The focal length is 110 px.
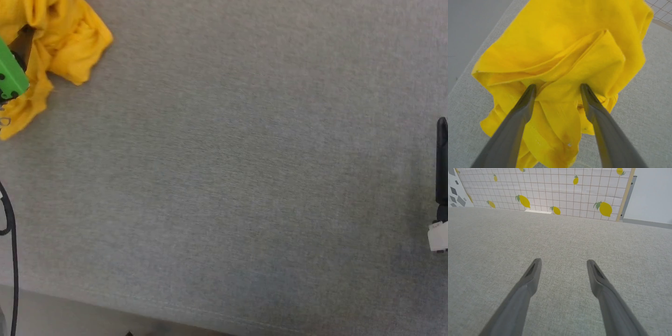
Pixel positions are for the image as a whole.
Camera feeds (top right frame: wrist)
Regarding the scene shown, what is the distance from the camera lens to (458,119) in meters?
0.154

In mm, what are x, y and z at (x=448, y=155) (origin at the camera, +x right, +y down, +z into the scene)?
(-151, 98, 141)

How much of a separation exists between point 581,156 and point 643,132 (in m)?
0.091

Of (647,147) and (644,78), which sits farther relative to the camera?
(644,78)

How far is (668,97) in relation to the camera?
17.7 cm

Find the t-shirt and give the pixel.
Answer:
(556, 58)

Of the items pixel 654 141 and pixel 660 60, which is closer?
pixel 654 141

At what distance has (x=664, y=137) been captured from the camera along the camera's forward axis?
16.0 centimetres

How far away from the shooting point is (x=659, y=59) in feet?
0.646

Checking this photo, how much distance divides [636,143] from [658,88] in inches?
3.68

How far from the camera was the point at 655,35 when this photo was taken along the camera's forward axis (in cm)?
21.7

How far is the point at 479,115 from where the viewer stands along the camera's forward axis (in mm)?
154

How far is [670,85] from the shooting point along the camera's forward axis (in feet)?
0.601

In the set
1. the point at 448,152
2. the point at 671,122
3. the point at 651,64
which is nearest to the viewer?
the point at 448,152

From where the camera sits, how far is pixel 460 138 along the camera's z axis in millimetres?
146

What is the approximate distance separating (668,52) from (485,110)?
32.3 cm

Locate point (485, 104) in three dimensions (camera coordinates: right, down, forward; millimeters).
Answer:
(-107, 30, 158)

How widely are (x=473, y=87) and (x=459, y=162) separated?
10.2 centimetres
